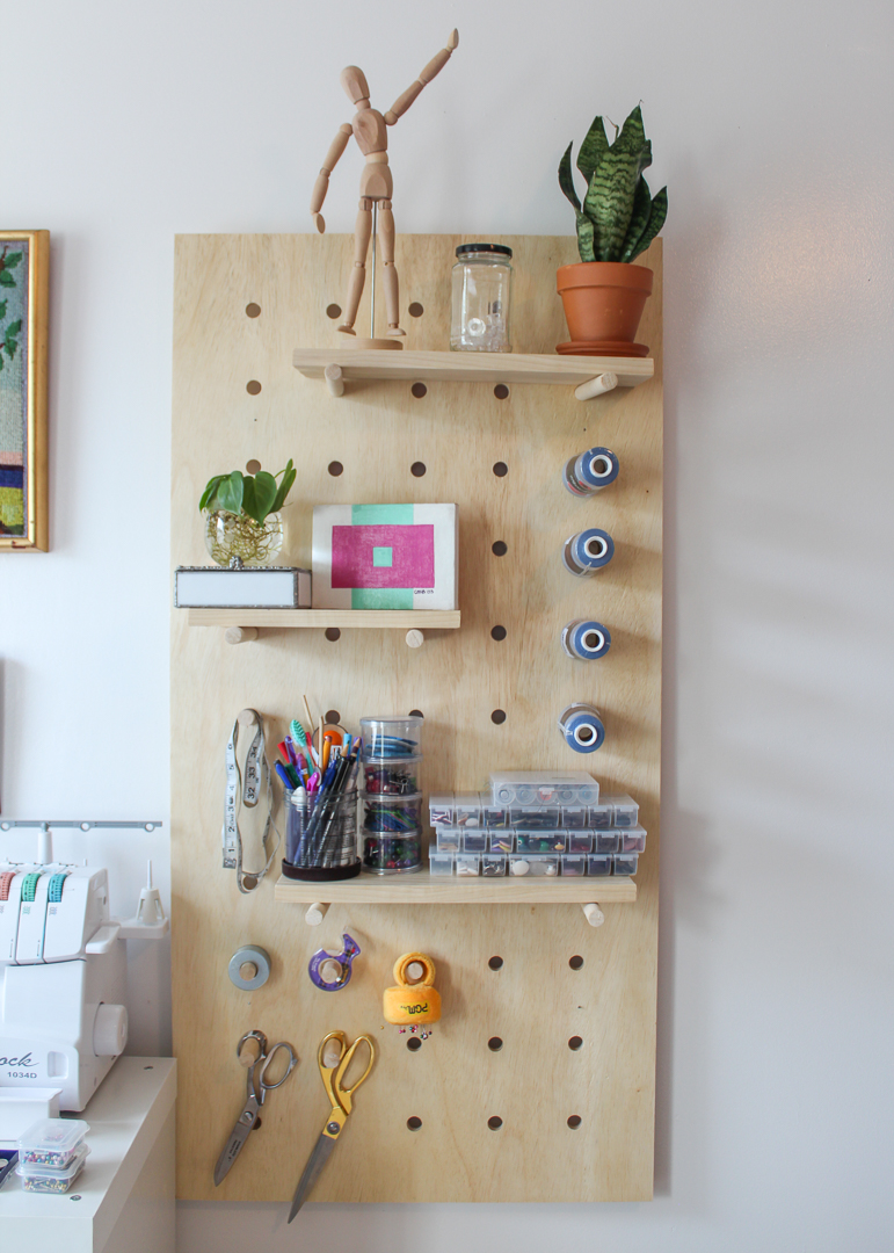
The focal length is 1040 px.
Size comparison between the clear plastic storage jar at pixel 481,298 and the stacked plastic jar at pixel 391,795, please. Which is bigger?
the stacked plastic jar
From this photo, how wide is the stacked plastic jar at pixel 391,795?
~0.07 meters
How wide must the gripper open to fit around the clear plastic storage jar at pixel 481,298?
~0.07 meters
